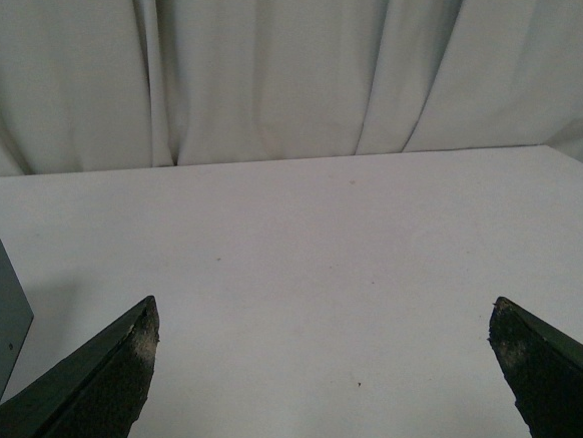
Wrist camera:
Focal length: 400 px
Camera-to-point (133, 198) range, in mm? 522 millimeters
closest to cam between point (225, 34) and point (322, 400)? Point (322, 400)
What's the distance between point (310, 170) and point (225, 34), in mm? 222 millimeters
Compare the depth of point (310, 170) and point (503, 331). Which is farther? Point (310, 170)
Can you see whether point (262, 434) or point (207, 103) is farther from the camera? Point (207, 103)
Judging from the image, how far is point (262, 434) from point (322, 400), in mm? 46 millimeters
